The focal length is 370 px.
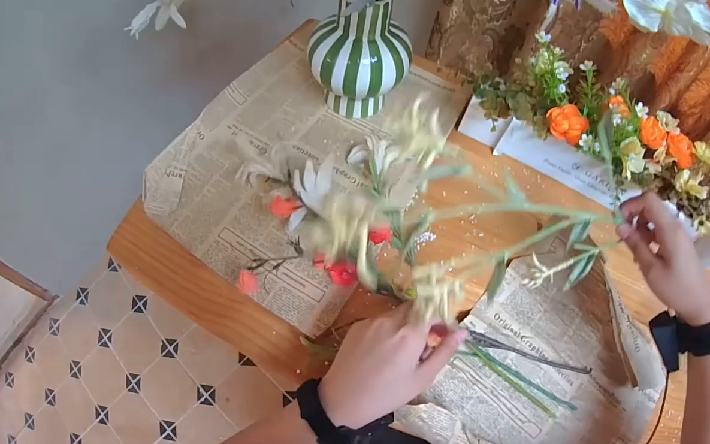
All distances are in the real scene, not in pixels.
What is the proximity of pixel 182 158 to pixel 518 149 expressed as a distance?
51.4cm

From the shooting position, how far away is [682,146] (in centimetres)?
38.4

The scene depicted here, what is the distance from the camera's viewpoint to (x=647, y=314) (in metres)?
0.46

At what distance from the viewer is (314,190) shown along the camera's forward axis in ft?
1.45

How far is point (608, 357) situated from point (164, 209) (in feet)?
2.20

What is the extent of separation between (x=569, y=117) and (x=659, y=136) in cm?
15.5

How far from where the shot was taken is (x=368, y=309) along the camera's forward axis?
1.439ft

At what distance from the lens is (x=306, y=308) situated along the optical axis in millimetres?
429

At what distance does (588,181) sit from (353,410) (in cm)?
50.0

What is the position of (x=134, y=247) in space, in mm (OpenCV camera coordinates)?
(-310, 39, 445)

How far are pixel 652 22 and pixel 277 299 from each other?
1.571 feet

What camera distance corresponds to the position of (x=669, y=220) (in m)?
0.26

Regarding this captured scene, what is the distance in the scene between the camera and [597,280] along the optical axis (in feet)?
1.44

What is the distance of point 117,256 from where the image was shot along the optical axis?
452mm

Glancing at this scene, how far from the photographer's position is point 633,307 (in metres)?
0.47

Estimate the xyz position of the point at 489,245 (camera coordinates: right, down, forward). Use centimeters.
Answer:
(18.6, 3.4, 48.6)

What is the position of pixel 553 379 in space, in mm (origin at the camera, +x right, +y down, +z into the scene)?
(257, 215, 403)
